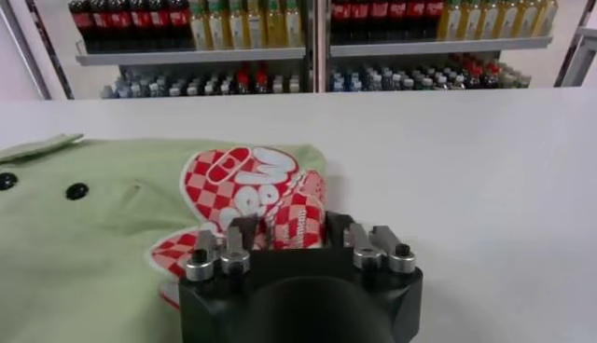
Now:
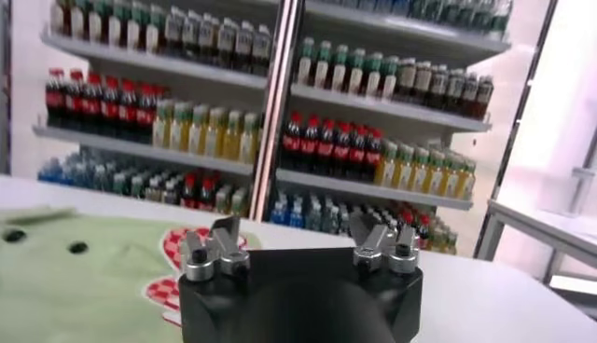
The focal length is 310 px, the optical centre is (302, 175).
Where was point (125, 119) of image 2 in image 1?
[160, 26]
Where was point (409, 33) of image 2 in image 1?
out of view
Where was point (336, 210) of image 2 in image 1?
[398, 77]
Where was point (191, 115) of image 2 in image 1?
[227, 2]
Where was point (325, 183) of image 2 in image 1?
[382, 50]
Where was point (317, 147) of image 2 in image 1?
[371, 10]
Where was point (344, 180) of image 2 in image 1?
[405, 42]
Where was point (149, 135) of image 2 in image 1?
[190, 38]
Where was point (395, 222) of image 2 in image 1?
[461, 77]
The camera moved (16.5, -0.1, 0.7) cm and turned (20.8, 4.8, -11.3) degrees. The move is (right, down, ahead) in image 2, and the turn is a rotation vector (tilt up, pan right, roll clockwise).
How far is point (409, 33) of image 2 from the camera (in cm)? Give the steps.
Match in image 1: out of view, so can't triangulate
Depth by eye ~ 131.1 cm
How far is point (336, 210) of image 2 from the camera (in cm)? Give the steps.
Match in image 1: (398, 77)
Lens distortion: small
Without the rotation = (398, 77) rotated by (-20.8, -4.8, 11.3) degrees = (373, 210)
Parallax in x = 373 - 336 = 37 px
Pixels from centre = 373 - 302 = 71 px
Depth = (focal length * move right - pixels from centre * move ahead) / parallax = (310 * 16.5 - 71 * 0.7) / 37 = (5115 - 49.7) / 37 = 5065.3 / 37 = 136.9 cm
